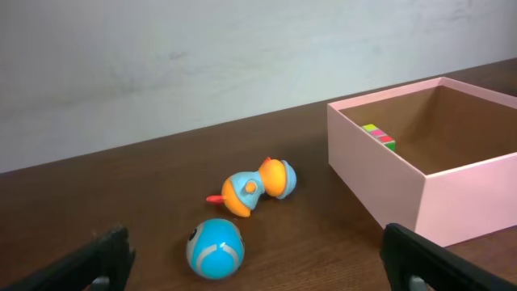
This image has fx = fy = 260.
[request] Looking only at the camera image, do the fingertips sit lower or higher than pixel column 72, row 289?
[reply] The fingertips are higher in the camera image.
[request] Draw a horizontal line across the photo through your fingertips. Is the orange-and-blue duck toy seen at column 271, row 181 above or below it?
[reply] In the photo, the orange-and-blue duck toy seen at column 271, row 181 is above the fingertips.
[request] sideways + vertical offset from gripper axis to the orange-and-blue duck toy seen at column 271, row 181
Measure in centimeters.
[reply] It's 1.7cm right and 12.2cm down.
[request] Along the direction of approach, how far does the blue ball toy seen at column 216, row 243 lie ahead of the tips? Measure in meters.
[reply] The blue ball toy seen at column 216, row 243: 0.113m.
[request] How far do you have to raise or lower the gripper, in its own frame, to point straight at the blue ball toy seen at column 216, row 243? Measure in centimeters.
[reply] It's 12.1cm down.
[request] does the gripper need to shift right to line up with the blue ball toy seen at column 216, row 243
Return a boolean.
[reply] False
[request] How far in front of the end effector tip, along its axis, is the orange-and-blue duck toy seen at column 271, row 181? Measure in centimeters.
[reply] 22.0cm.
